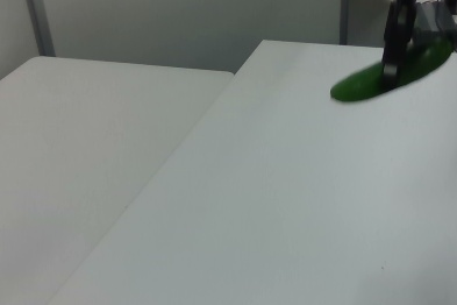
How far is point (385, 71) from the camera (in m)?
0.937
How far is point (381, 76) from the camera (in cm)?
94.8
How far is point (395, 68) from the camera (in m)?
0.938
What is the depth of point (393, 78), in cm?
94.5
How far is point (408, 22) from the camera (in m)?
0.870
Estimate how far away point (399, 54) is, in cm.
90.8
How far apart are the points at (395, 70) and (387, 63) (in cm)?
1.7
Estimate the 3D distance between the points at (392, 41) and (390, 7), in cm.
5.4
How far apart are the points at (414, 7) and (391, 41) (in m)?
0.077
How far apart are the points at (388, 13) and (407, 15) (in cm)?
3.2
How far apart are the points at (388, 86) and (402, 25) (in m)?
0.100
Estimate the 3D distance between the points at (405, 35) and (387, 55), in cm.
3.7
